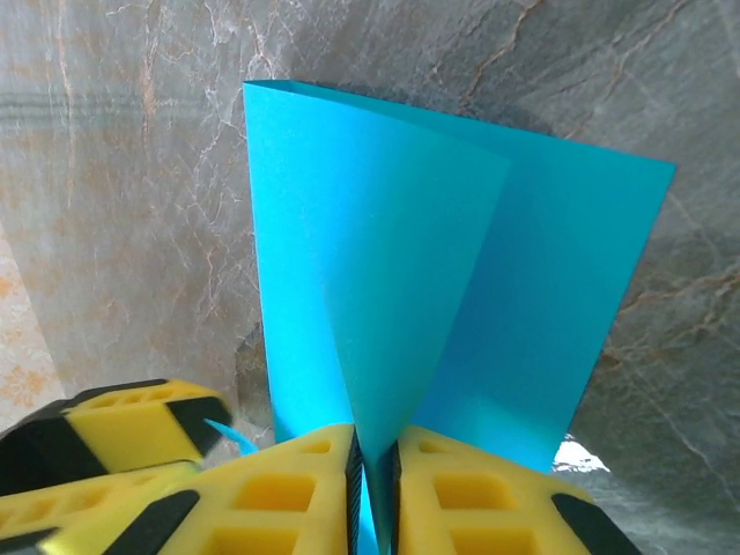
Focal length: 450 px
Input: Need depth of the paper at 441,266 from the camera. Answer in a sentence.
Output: It's about 4 inches away.
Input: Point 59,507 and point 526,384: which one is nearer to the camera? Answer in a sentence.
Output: I'd say point 526,384.
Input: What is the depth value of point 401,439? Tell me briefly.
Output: About 3 inches from the camera.
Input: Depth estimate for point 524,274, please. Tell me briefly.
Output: Close to 3 inches.
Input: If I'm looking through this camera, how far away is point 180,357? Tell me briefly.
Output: Looks like 9 inches.
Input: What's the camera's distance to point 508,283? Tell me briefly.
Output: About 3 inches.
